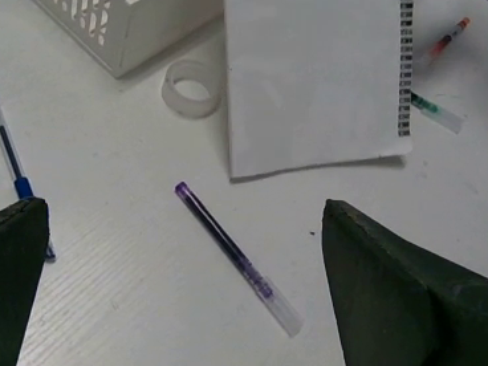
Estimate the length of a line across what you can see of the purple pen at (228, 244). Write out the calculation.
Actual size ≈ 14.2 cm
Opposite edges: (181, 184), (297, 330)
Size in pixels = √((297 − 181)² + (330 − 184)²) = 186 px
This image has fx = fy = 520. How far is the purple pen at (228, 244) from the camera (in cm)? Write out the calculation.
Depth = focal length × actual size / size in pixels = 520 × 14.2 / 186 = 39.7 cm
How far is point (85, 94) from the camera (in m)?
0.45
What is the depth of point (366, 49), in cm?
46.4
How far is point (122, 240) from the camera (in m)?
0.39
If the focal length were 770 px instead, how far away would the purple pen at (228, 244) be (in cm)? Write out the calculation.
Depth = focal length × actual size / size in pixels = 770 × 14.2 / 186 = 58.8 cm
